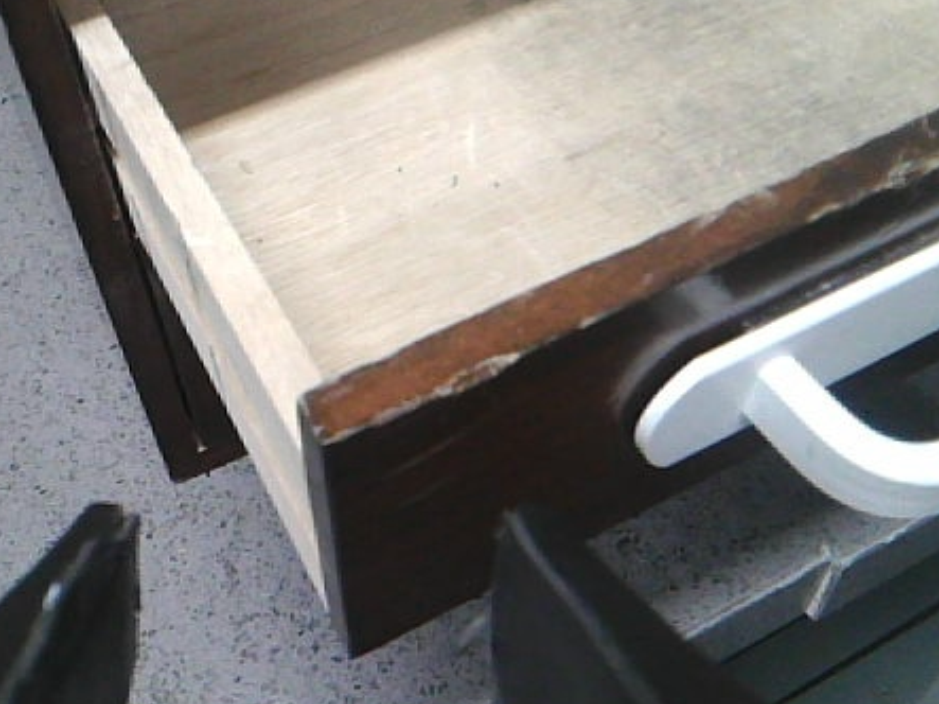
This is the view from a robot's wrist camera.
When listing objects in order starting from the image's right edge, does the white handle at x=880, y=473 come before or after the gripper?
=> before
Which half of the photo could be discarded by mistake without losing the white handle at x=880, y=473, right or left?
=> left
